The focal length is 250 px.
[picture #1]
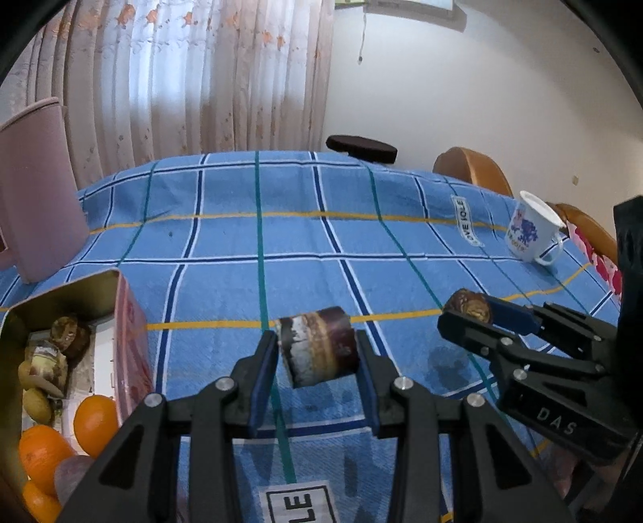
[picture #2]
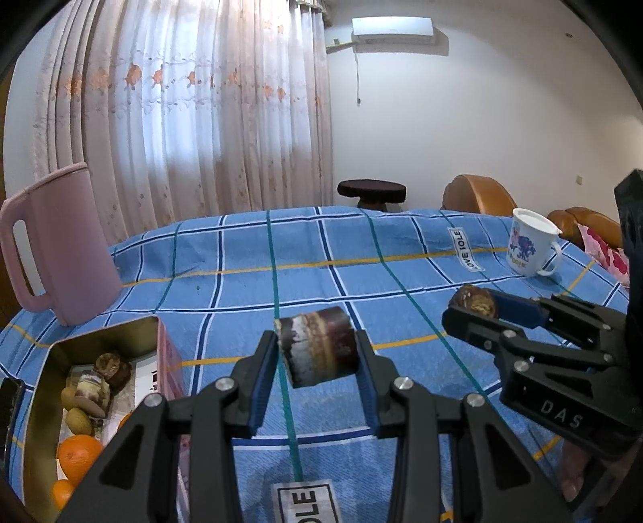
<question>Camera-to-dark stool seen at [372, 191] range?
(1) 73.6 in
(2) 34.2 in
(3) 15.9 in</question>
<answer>1</answer>
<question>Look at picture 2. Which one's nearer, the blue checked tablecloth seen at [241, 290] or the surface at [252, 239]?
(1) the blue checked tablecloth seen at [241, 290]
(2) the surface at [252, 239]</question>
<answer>1</answer>
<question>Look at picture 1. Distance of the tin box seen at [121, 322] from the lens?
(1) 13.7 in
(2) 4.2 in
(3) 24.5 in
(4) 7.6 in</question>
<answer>2</answer>
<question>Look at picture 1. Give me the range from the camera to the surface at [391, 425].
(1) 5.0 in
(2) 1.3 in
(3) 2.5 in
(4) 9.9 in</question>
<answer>3</answer>
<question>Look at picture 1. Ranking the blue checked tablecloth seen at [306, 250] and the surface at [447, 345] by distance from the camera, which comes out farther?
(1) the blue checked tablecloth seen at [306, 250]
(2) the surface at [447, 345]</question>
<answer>1</answer>
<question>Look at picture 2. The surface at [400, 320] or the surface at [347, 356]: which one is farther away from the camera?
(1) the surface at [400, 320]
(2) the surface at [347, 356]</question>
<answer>1</answer>
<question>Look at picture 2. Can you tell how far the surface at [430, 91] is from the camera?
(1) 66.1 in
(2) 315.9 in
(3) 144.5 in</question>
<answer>1</answer>
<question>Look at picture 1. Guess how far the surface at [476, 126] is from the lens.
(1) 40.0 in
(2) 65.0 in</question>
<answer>2</answer>
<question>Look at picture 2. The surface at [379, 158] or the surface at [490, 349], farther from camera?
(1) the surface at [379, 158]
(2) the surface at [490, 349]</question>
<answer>1</answer>
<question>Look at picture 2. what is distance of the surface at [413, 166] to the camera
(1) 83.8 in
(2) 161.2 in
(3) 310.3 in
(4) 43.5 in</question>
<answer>1</answer>
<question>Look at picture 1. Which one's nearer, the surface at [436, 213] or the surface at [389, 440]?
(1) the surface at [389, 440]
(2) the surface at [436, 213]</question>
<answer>1</answer>
